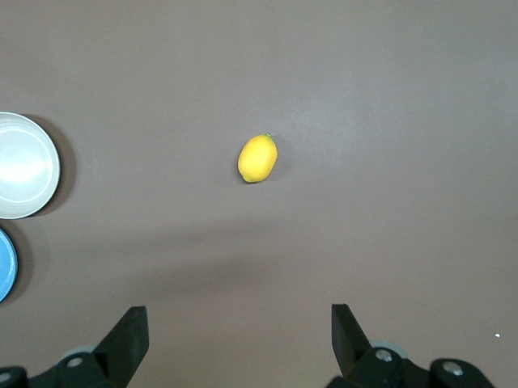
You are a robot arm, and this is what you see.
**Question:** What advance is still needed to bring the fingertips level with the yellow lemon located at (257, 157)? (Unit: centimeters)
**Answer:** 37.8

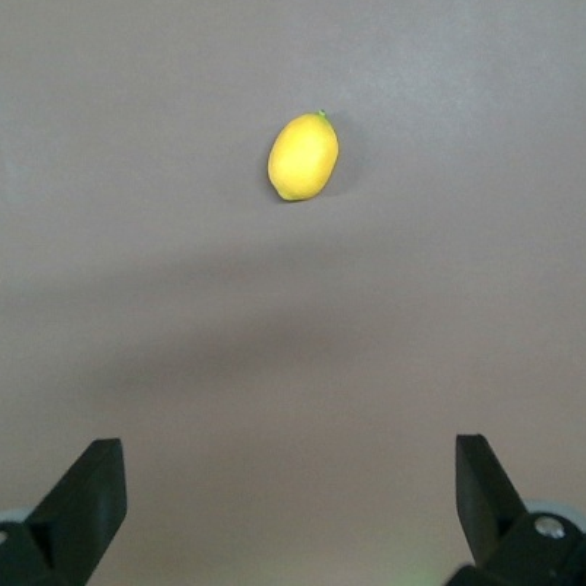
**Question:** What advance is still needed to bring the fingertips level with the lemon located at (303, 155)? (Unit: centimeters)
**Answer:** 37.7

